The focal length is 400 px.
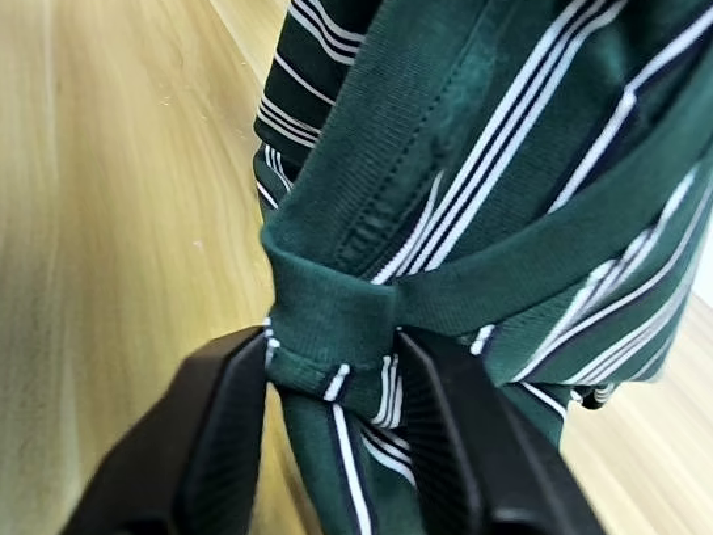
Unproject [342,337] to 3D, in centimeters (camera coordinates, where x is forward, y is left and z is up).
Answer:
(9.5, 0.3, -1.7)

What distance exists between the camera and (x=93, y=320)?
0.394 feet

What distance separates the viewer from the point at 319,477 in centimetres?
9.8

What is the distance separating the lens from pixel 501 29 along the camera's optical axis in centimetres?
8.4

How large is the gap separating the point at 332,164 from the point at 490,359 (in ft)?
0.204

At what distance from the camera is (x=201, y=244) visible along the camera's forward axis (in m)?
0.170

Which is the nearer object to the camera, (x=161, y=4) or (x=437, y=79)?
(x=437, y=79)

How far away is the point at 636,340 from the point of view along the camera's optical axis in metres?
0.117

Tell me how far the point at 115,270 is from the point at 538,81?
0.140 metres

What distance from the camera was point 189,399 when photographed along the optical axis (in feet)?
0.211

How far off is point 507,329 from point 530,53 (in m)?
0.061

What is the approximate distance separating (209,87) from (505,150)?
247 millimetres

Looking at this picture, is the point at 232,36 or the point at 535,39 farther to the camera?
the point at 232,36

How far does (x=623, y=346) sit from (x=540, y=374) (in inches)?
1.06

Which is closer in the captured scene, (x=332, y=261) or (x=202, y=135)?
(x=332, y=261)

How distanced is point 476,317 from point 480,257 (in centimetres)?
1.5

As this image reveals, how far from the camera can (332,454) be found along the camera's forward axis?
0.323ft

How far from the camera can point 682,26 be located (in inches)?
3.18

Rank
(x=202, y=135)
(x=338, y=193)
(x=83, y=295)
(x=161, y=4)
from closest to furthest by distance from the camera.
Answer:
(x=338, y=193) < (x=83, y=295) < (x=202, y=135) < (x=161, y=4)

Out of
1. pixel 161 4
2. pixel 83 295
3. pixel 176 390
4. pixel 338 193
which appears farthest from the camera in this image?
pixel 161 4

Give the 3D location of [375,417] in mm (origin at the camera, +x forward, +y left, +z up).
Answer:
(102, -5, -39)

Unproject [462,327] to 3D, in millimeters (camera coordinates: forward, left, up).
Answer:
(100, -26, -15)

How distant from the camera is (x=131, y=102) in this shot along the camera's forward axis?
21.8 centimetres
